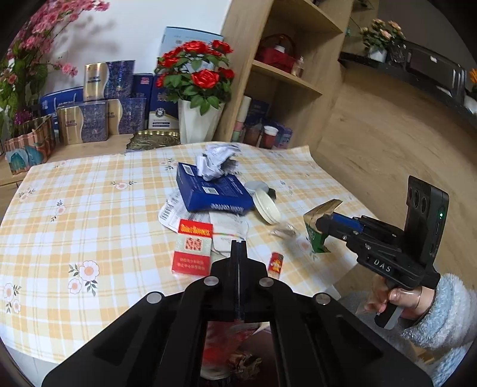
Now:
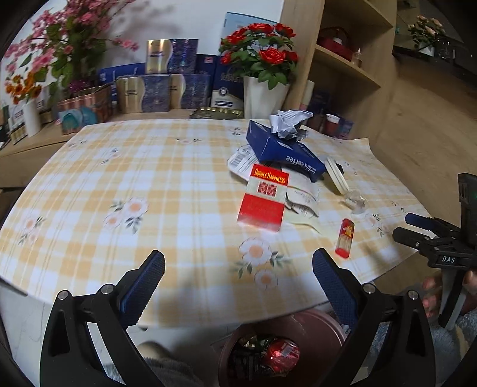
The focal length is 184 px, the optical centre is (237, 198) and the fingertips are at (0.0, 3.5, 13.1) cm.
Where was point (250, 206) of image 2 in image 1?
[180, 263]
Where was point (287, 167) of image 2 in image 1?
[214, 211]
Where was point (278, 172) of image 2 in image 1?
[203, 224]
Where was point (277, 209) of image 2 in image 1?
[204, 262]
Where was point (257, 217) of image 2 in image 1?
[187, 272]
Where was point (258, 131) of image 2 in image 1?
[185, 176]
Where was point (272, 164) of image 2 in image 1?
[199, 211]
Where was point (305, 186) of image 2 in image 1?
[231, 228]
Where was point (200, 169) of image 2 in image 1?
[136, 221]
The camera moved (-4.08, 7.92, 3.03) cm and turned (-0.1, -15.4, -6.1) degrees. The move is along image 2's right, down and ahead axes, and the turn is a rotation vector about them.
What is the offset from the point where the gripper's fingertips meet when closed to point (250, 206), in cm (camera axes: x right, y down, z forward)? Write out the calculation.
Match in image 1: (180, 263)
Lens distortion: too large to triangulate
Depth ≈ 23.3 cm
Right of the camera = (x - centre x) × depth / focal length = (250 - 237) × 23.3 / 184 = 1.6 cm
Down from the camera = (y - centre y) × depth / focal length = (206 - 198) × 23.3 / 184 = 1.0 cm
From the fingertips = (right, down, depth) - fingertips = (1.6, 1.0, 23.3) - (0.0, 3.5, 13.1) = (1.6, -2.5, 10.2) cm
Between the fingers? no
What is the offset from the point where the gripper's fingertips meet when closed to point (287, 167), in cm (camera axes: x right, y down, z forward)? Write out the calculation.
Match in image 1: (214, 211)
Lens distortion: small
With the camera's turn undone = (214, 211) rotated by (0.1, 15.4, 6.1) degrees = (262, 211)
Disparity in y = 211 - 167 = 44 px
Pixels from centre = 211 - 198 = 13 px
Depth = (focal length × move down - pixels from centre × move ahead) / disparity = (184 × 7.92 - 13 × 3.03) / 44 = (1457.28 - 39.39) / 44 = 1417.89 / 44 = 32.2 cm
Right of the camera ≈ 9.2 cm
Down from the camera ≈ -5.6 cm
From the fingertips = (right, down, depth) - fingertips = (9.2, -5.6, 32.2) - (0.0, 3.5, 13.1) = (9.2, -9.1, 19.1) cm
Between the fingers? no
